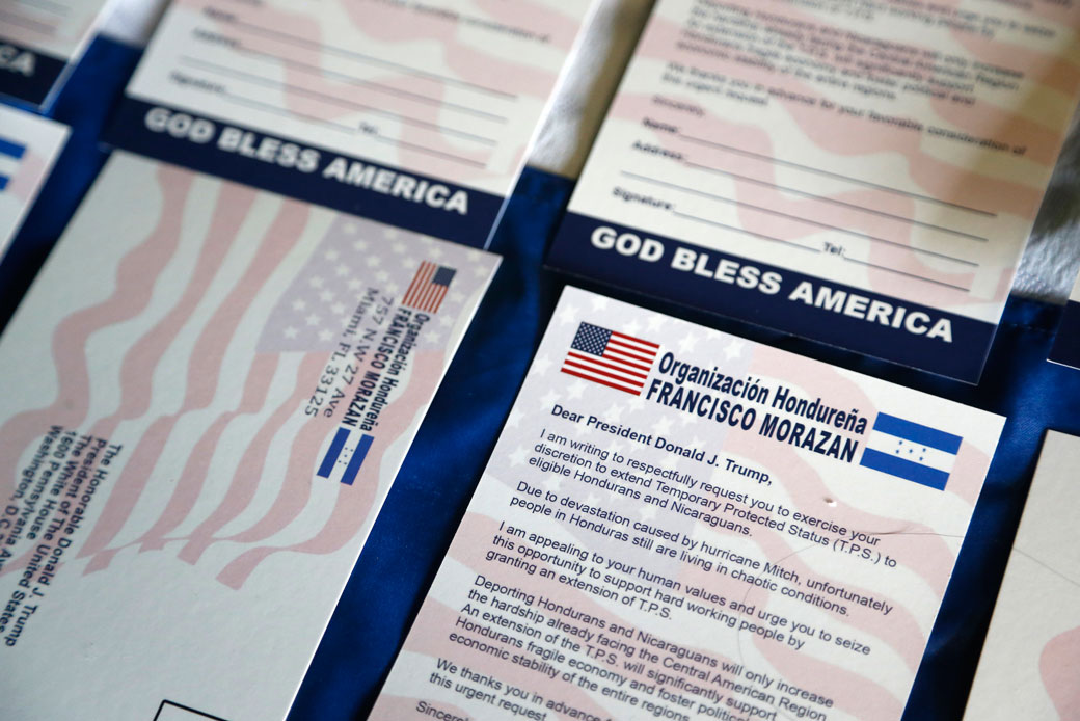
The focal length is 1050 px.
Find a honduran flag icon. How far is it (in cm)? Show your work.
Position in the image: (911, 451)
Endpoints: (867, 438), (954, 461)
Apparent size = sqrt((954 - 867)^2 + (461 - 438)^2) = 90 px
Real size ≈ 2.0 cm
Distance from the camera = focal length * real size / apparent size = 1050 * 2.0 / 90 = 23.3 cm
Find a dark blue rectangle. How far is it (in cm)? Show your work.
Position in the image: (774, 303)
Endpoints: (557, 242), (983, 358)
Apparent size = sqrt((983 - 557)^2 + (358 - 242)^2) = 442 px
Real size ≈ 10.4 cm
Distance from the camera = focal length * real size / apparent size = 1050 * 10.4 / 442 = 24.7 cm
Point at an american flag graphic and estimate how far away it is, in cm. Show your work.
Position in the image: (611, 357)
Endpoints: (570, 349), (651, 368)
Apparent size = sqrt((651 - 570)^2 + (368 - 349)^2) = 83 px
Real size ≈ 1.9 cm
Distance from the camera = focal length * real size / apparent size = 1050 * 1.9 / 83 = 24.0 cm
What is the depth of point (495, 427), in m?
0.244
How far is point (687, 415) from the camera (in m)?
0.241
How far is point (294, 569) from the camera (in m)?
0.235
